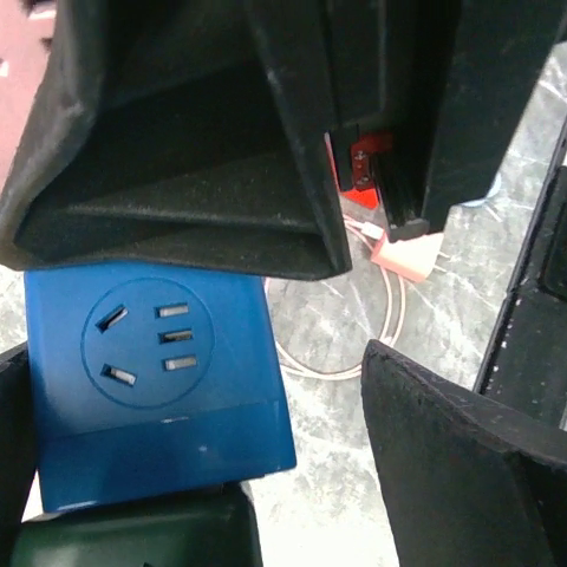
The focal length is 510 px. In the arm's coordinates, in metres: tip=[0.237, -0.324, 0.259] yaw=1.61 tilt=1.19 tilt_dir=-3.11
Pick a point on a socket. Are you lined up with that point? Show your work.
Socket: pixel (160, 404)
Spot straight below the gripper: (209, 346)
Error right in the picture ≈ -0.010 m
Error up in the picture ≈ -0.020 m
Picture right, in the arm's axes = (cos(yaw), sin(yaw)) = (cos(1.61), sin(1.61)) = (-0.039, 0.999)
Picture up, in the arm's axes = (-sin(yaw), cos(yaw)) = (-0.999, -0.039)
Move = error right · picture right + error up · picture up = -0.010 · (-0.039, 0.999) + (-0.020) · (-0.999, -0.039) = (0.020, -0.009) m
Goal = tip + move = (0.237, -0.324) + (0.020, -0.009) = (0.257, -0.333) m
Distance to move = √(0.020² + (-0.009)²) = 0.022 m
Lined up (within 0.02 m)? 0.022 ≥ 0.02, so no
